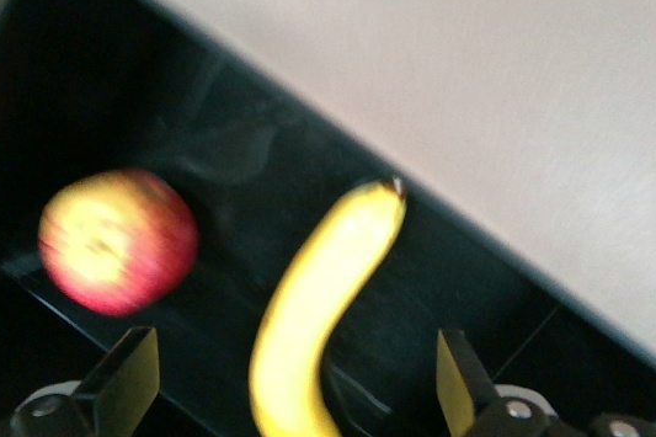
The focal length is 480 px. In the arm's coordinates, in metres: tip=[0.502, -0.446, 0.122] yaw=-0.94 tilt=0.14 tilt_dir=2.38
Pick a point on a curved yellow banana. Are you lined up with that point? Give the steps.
Curved yellow banana: at (320, 305)
Going straight down, the gripper lands at: (331, 276)
Offset right in the picture ≈ -0.007 m
Offset up in the picture ≈ -0.016 m
Picture right, in the arm's axes = (cos(yaw), sin(yaw)) = (cos(-0.94), sin(-0.94)) = (0.590, -0.808)
Picture up, in the arm's axes = (-sin(yaw), cos(yaw)) = (0.808, 0.590)
Move = offset right × picture right + offset up × picture up = -0.007 × (0.590, -0.808) + (-0.016) × (0.808, 0.590) = (-0.017, -0.004) m
Goal = tip + move = (0.502, -0.446) + (-0.017, -0.004) = (0.485, -0.450) m
Distance to move = √((-0.017)² + (-0.004)²) = 0.017 m
Lined up (within 0.02 m)? 0.017 < 0.02, so yes
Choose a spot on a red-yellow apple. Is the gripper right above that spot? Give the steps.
Red-yellow apple: at (118, 241)
Going straight down, the gripper lands at: (331, 276)
Offset right in the picture ≈ -0.105 m
Offset up in the picture ≈ 0.023 m
Picture right, in the arm's axes = (cos(yaw), sin(yaw)) = (cos(-0.94), sin(-0.94)) = (0.590, -0.808)
Picture up, in the arm's axes = (-sin(yaw), cos(yaw)) = (0.808, 0.590)
Move = offset right × picture right + offset up × picture up = -0.105 × (0.590, -0.808) + 0.023 × (0.808, 0.590) = (-0.043, 0.098) m
Goal = tip + move = (0.502, -0.446) + (-0.043, 0.098) = (0.459, -0.348) m
Distance to move = √((-0.043)² + 0.098²) = 0.107 m
Lined up (within 0.02 m)? 0.107 ≥ 0.02, so no
